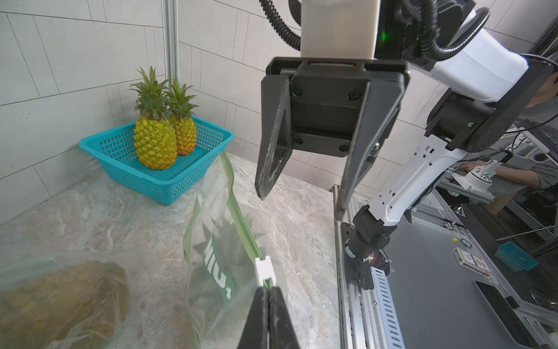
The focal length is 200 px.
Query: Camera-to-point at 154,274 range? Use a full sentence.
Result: The camera is separated from the point at 154,274 by 38.4 cm.
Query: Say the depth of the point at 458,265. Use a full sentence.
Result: Measured from the camera, the point at 458,265 is 62.0 cm away.
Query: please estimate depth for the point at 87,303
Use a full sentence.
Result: From the lens, the point at 87,303 is about 24.4 cm away.
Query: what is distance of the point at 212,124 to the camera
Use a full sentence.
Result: From where the picture was taken, the point at 212,124 is about 68.9 cm away.
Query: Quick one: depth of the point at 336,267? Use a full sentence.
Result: The estimated depth of the point at 336,267 from the camera is 51.8 cm.
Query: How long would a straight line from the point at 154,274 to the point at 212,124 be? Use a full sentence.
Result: The estimated distance from the point at 212,124 to the point at 154,274 is 47.3 cm.
